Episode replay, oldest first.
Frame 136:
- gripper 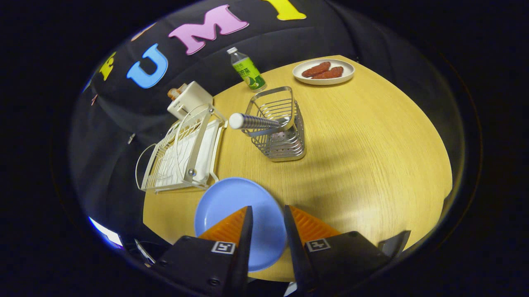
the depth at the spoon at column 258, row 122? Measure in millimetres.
Around 134 mm
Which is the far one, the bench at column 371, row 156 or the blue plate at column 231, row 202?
The blue plate
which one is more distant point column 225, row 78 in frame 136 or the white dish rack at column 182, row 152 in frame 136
Point column 225, row 78 in frame 136
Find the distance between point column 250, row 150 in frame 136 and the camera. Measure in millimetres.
Around 289 mm
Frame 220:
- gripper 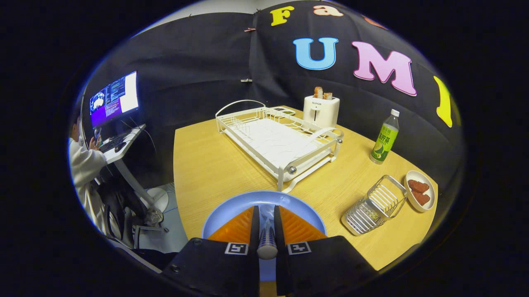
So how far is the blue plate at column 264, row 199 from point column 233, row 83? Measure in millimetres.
Around 1052 mm
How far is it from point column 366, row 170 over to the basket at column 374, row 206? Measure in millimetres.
Around 224 mm
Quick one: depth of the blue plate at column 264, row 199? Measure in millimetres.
Around 237 mm
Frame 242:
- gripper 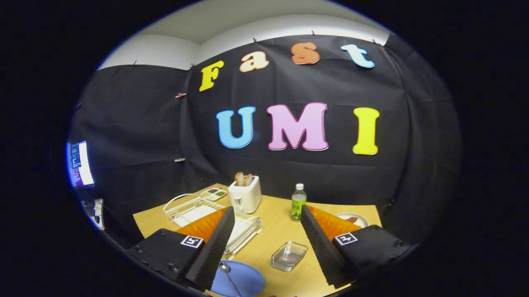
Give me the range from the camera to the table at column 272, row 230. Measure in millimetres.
Around 474 mm
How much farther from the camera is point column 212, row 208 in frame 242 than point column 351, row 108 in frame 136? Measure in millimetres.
393 mm
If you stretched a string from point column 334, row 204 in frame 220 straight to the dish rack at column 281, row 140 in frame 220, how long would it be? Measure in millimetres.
Around 299 mm
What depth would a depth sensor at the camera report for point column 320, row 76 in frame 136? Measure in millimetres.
Around 302 mm
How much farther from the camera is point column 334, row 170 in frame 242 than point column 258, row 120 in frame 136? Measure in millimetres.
549 mm
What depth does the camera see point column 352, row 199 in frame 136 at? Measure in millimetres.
Around 153 mm
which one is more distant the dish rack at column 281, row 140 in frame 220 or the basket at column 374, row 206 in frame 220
The dish rack
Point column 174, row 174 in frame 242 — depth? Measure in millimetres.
Around 980 mm
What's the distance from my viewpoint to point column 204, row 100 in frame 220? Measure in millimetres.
Around 868 mm
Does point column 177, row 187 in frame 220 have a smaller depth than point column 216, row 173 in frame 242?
Yes
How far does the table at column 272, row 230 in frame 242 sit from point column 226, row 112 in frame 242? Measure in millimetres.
Around 852 mm
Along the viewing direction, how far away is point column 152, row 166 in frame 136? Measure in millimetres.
Around 532 mm
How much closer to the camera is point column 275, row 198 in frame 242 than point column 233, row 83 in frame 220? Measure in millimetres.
153 mm
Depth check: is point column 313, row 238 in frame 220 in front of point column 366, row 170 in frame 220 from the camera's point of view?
Yes
